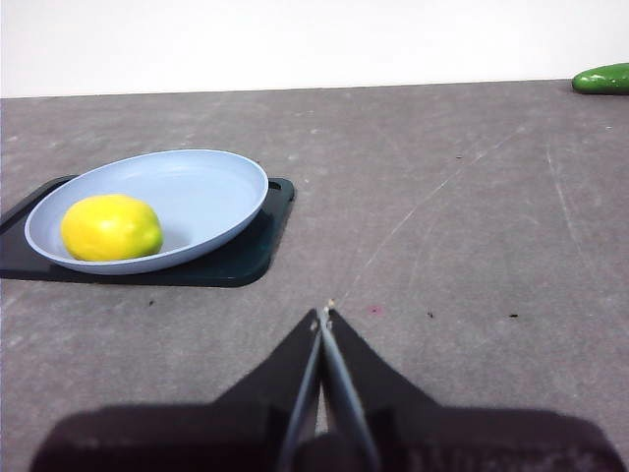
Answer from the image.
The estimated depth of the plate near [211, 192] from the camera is 0.431 metres.
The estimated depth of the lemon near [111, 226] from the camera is 0.309 metres.
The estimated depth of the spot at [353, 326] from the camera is 0.292 metres.
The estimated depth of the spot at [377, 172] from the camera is 0.478 metres.
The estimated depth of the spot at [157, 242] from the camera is 0.324 metres.
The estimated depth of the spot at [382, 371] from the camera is 0.092 metres.
